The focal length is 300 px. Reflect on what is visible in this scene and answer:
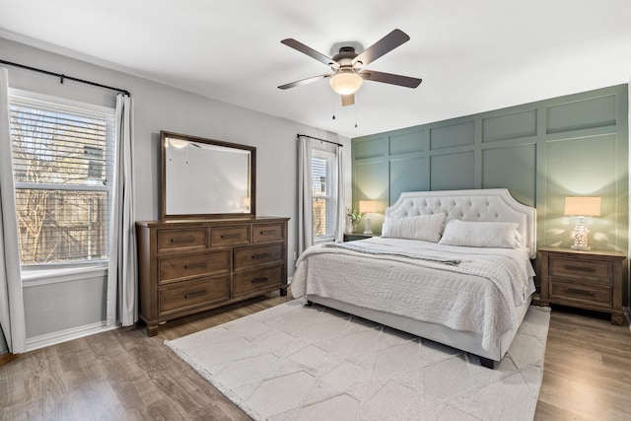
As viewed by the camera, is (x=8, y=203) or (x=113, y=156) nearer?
(x=8, y=203)

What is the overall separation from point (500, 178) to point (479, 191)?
0.32 metres

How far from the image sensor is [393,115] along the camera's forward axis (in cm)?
450

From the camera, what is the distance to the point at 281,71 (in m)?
3.05

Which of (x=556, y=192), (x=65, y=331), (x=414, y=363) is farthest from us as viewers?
(x=556, y=192)

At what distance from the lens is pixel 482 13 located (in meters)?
2.09

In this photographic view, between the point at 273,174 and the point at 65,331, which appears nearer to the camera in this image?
the point at 65,331

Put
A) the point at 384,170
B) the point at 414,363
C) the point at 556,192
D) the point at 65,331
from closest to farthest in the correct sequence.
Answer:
1. the point at 414,363
2. the point at 65,331
3. the point at 556,192
4. the point at 384,170

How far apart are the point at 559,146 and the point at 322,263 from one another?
333 centimetres

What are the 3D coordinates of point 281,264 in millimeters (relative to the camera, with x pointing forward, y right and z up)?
(3977, -456, -727)

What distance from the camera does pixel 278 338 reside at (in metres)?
2.70

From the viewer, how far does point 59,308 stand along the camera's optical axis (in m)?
2.69

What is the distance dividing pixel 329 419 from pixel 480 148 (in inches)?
162

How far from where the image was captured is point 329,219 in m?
5.53

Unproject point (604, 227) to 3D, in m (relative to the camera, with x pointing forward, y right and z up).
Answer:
(3.48, 3.39, -0.20)

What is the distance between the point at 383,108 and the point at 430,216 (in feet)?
5.59

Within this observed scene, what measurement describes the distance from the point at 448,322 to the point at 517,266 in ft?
3.34

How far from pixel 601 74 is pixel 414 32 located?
7.72 feet

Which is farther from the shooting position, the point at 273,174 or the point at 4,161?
the point at 273,174

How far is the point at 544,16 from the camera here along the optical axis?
212cm

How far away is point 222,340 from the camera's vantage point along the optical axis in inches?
105

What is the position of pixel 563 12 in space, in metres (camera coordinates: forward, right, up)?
(2.08, 1.74, 1.39)

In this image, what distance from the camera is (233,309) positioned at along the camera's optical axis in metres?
3.49
